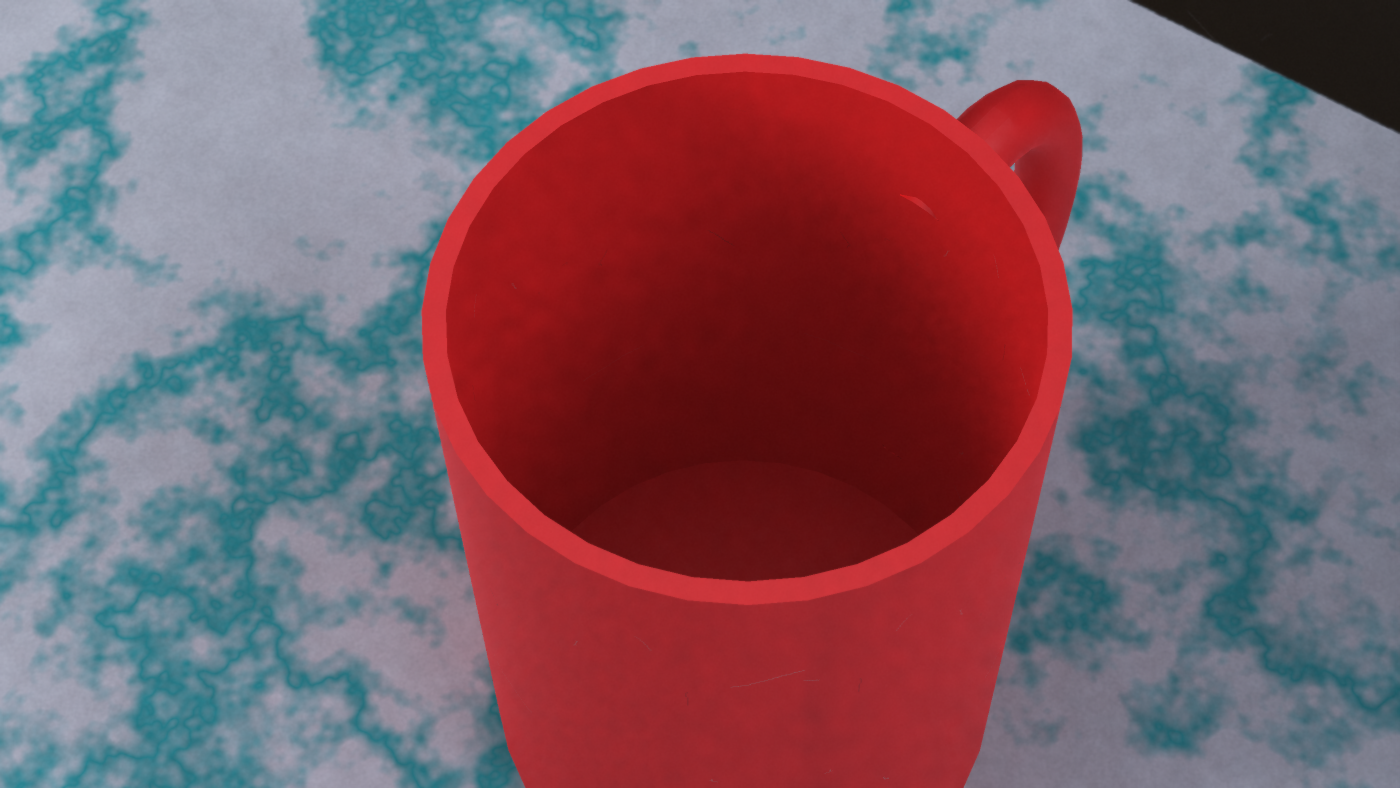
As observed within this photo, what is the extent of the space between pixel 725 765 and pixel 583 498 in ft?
0.279

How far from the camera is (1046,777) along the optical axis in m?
0.377

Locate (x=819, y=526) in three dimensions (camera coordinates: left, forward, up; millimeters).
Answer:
(-20, 396, -22)

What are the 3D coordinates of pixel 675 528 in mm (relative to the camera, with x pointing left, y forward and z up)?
(4, 396, -22)

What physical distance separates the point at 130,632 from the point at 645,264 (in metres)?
0.114

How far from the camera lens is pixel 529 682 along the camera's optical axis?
324mm

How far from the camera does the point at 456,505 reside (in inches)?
12.09

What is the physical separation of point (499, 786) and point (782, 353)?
8.2 centimetres

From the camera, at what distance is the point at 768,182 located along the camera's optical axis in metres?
0.333

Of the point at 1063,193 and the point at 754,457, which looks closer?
the point at 1063,193

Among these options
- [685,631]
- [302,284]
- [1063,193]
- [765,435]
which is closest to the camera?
[685,631]

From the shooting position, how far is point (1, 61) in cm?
45.3

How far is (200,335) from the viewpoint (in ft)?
1.382

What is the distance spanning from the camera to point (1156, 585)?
15.51 inches

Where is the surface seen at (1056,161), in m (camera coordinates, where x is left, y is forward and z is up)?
(-0.052, 0.348, 0.034)

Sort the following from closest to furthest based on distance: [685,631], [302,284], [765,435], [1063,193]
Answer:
[685,631] → [1063,193] → [765,435] → [302,284]

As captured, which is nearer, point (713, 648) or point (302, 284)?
point (713, 648)

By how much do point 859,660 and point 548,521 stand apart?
0.043m

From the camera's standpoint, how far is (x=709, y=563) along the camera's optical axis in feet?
1.288

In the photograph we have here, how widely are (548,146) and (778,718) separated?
3.13 inches

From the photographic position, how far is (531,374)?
0.346 meters

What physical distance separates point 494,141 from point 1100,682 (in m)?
0.151
